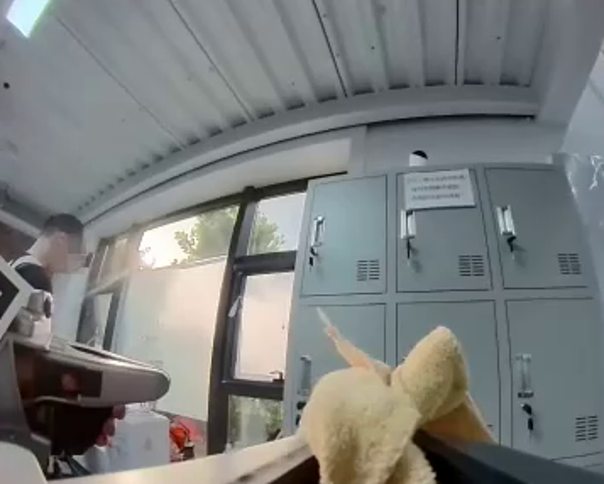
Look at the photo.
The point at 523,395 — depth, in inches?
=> 14.4 inches
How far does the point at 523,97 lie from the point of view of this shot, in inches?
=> 46.6 inches
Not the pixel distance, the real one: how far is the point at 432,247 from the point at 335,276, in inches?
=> 11.5 inches
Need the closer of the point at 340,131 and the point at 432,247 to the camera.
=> the point at 432,247
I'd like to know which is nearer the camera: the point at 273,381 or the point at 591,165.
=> the point at 591,165
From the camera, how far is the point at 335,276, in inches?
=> 29.3 inches
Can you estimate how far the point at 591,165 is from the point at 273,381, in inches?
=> 74.4 inches
